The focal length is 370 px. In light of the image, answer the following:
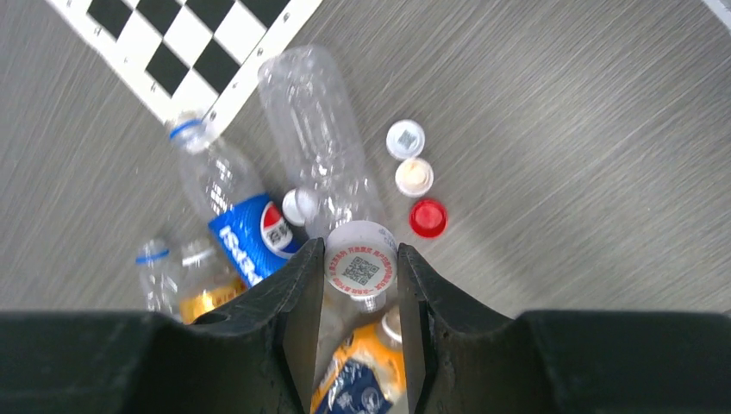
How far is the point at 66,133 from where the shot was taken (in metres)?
0.392

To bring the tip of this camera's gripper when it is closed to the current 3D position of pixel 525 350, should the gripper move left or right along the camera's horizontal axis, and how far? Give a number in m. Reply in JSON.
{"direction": "right", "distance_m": 0.020}

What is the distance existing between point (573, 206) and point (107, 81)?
442mm

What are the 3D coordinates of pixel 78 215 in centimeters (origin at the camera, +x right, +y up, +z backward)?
(-32.7, -0.8, -41.7)

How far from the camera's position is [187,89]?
34.4cm

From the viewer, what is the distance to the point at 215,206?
30.6 centimetres

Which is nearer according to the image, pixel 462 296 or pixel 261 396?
pixel 261 396

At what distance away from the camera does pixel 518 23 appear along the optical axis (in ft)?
0.878

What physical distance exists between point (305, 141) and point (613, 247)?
25.1 cm

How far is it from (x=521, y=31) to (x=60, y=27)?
0.424m

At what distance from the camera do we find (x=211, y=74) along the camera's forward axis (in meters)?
0.334

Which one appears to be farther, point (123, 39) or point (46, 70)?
point (46, 70)

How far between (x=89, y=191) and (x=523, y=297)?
45.7 cm

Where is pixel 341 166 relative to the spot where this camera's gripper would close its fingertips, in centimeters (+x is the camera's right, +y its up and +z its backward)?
(-1.6, 4.8, -12.8)

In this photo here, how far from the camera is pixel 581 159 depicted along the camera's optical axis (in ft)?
0.918

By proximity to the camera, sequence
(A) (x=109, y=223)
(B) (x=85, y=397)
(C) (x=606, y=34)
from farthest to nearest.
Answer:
(A) (x=109, y=223), (C) (x=606, y=34), (B) (x=85, y=397)

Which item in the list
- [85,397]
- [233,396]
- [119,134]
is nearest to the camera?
[85,397]

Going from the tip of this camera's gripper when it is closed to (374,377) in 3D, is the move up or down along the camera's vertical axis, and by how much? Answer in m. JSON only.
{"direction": "down", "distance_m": 0.130}

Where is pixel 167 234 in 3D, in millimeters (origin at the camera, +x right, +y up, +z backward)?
(-212, -27, -392)

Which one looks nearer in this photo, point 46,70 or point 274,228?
point 274,228

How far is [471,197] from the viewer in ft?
1.007

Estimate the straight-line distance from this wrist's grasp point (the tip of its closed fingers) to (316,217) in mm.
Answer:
143

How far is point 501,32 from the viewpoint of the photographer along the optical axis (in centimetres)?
27.2

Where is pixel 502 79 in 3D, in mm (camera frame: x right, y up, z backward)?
(101, 97, -279)

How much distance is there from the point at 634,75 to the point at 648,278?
155mm

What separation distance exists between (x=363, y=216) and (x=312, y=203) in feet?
0.132

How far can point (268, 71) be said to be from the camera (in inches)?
10.64
